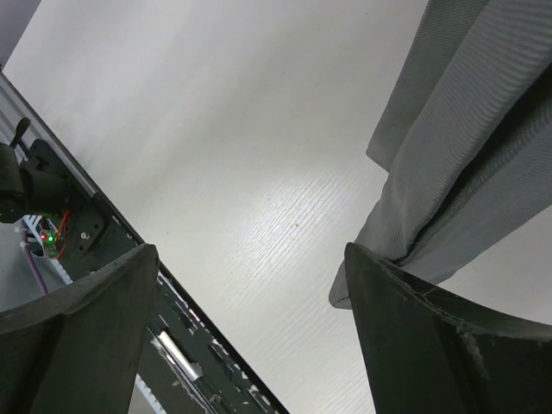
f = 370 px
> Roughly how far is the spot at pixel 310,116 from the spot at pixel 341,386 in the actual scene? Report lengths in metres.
0.278 metres.
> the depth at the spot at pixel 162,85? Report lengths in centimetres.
47.5 centimetres.
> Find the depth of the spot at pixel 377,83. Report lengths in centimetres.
38.0 centimetres.
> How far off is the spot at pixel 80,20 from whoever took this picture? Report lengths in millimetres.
538 millimetres.
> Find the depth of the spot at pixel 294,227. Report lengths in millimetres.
400 millimetres.
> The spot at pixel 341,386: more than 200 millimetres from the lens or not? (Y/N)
Y.
